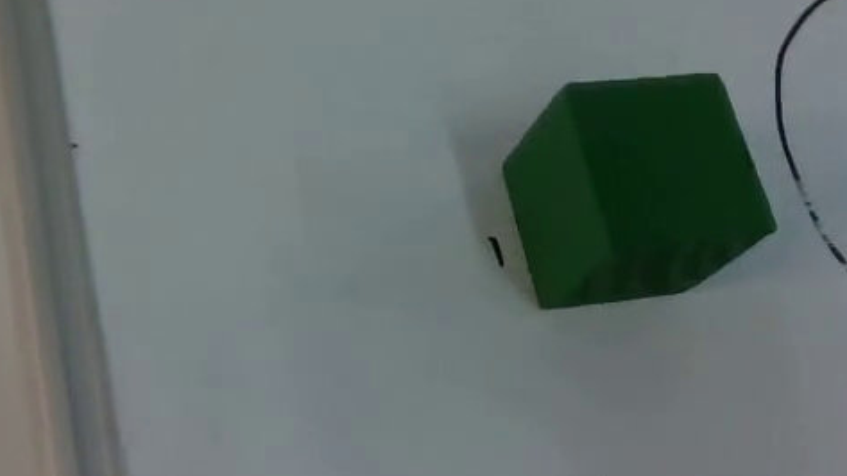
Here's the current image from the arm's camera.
In reality, the green cube is 0.069 meters wide.
